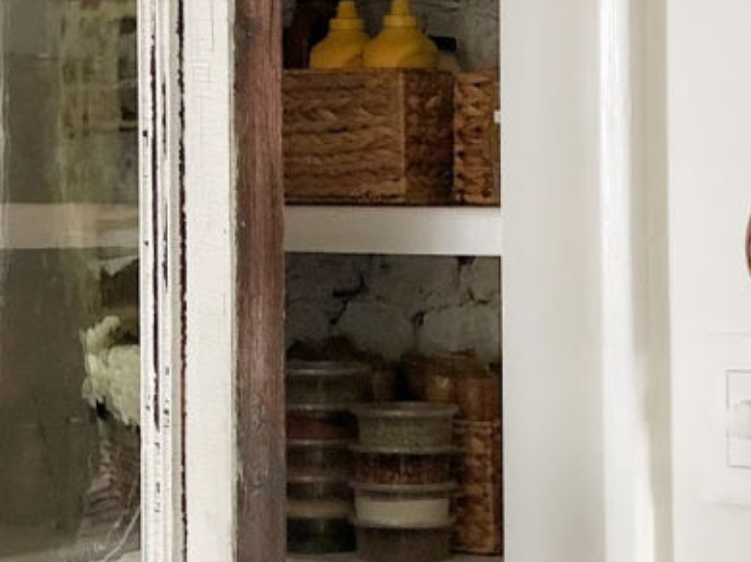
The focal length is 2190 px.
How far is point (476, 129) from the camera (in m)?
1.930
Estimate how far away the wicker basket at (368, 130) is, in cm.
192.6
